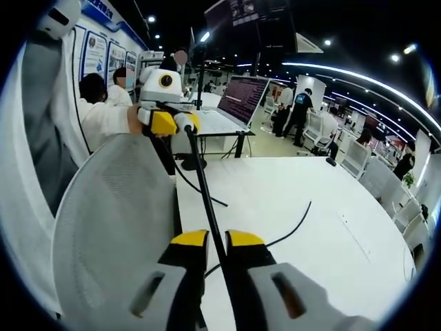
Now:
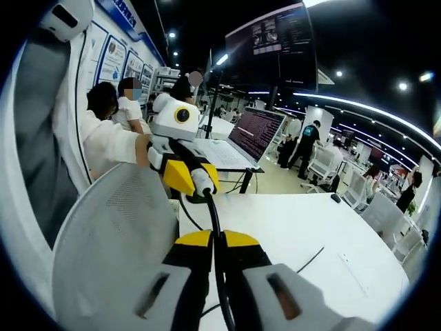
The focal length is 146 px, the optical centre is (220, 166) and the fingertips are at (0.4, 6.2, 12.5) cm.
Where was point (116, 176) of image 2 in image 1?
[112, 145]
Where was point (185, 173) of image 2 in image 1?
[169, 118]
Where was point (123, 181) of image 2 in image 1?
[119, 150]
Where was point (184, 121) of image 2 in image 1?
[168, 86]
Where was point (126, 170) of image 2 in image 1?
[121, 140]
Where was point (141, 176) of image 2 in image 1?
[136, 143]
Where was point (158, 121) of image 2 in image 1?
[145, 88]
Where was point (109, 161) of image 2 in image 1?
[105, 135]
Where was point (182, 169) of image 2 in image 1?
[166, 116]
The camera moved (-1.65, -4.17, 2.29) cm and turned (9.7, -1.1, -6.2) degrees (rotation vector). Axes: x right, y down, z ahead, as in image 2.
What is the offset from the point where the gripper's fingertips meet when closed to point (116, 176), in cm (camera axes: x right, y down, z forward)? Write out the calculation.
In image 1: (112, 145)
Lens distortion: too large to triangulate
Depth by eye ≈ 21.6 cm
Right of the camera ≈ -18.8 cm
Down from the camera ≈ 1.8 cm
Offset = (right, down, depth) - fingertips = (-18.8, 1.8, 21.6) - (0.4, 6.2, 12.5) = (-19.2, -4.4, 9.1) cm
Is that point where the fingertips would close? no
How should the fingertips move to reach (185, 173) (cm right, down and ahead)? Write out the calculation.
In image 1: (169, 118)
Lens distortion: too large to triangulate
Depth by eye ≈ 15.2 cm
Right of the camera ≈ -3.8 cm
Down from the camera ≈ 0.7 cm
Offset = (right, down, depth) - fingertips = (-3.8, 0.7, 15.2) - (0.4, 6.2, 12.5) = (-4.2, -5.5, 2.7) cm
Is that point where the fingertips would close? no
